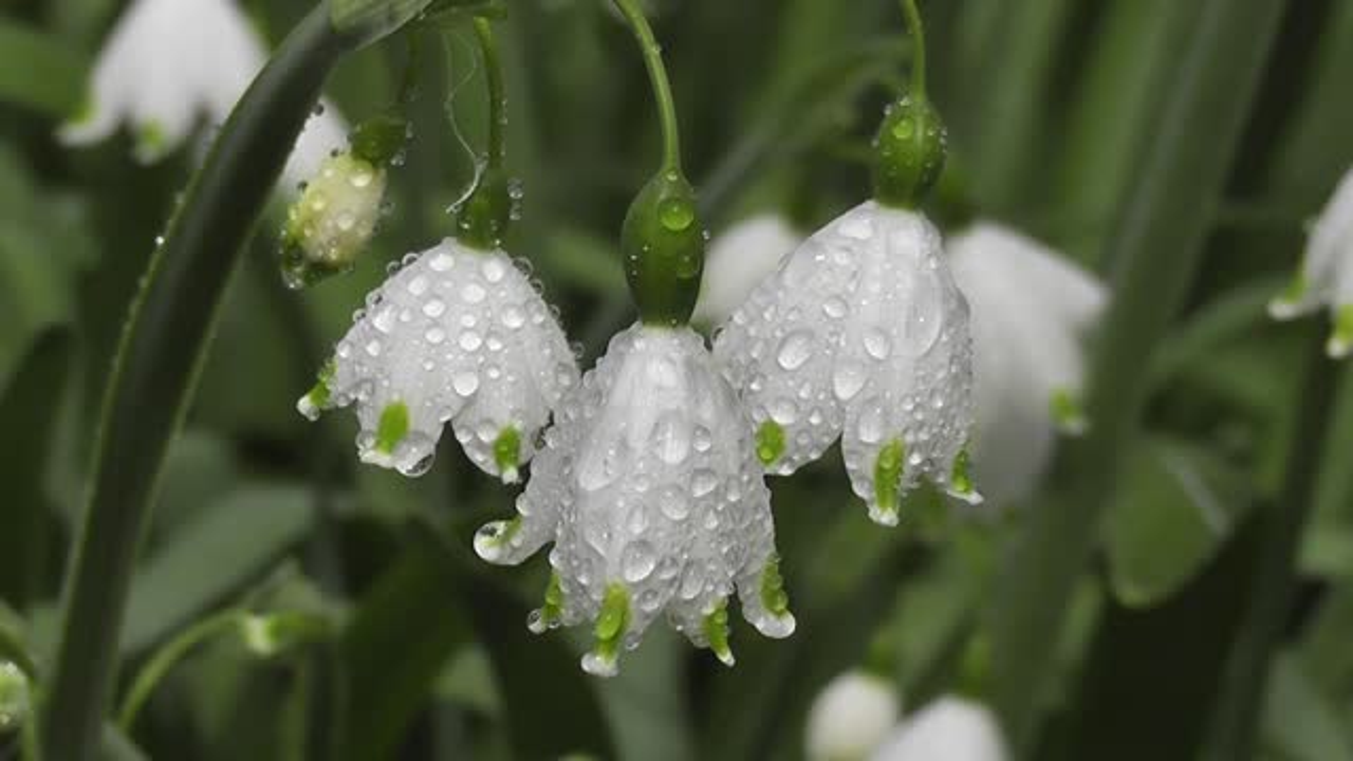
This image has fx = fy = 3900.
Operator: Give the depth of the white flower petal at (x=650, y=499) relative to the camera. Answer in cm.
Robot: About 20 centimetres
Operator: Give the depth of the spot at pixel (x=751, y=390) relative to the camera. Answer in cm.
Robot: About 21 centimetres
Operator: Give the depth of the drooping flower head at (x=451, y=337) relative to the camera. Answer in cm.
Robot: About 21 centimetres
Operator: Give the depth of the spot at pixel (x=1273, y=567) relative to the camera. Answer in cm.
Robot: About 30 centimetres
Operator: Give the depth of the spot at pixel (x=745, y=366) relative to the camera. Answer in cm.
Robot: About 21 centimetres
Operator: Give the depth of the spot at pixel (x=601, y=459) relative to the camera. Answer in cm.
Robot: About 20 centimetres
